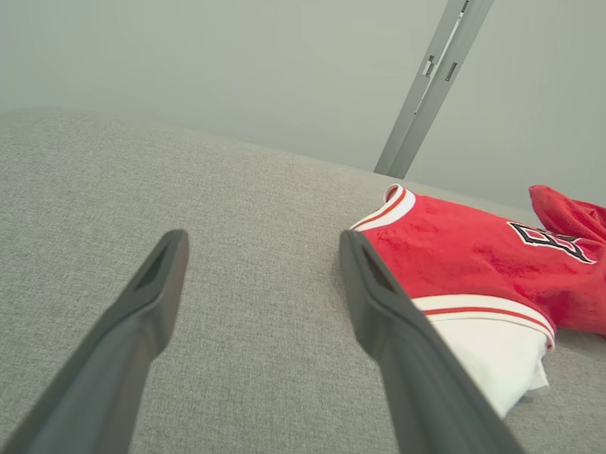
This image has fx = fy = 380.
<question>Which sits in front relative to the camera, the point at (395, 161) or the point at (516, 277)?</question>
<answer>the point at (516, 277)</answer>
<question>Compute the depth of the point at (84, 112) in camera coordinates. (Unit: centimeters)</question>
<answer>approx. 43.6 cm</answer>
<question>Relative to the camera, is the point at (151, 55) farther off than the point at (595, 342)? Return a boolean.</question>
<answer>true</answer>
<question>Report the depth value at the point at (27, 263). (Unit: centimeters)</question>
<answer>approx. 21.9 cm</answer>
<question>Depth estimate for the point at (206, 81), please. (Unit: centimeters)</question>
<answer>approx. 71.6 cm</answer>
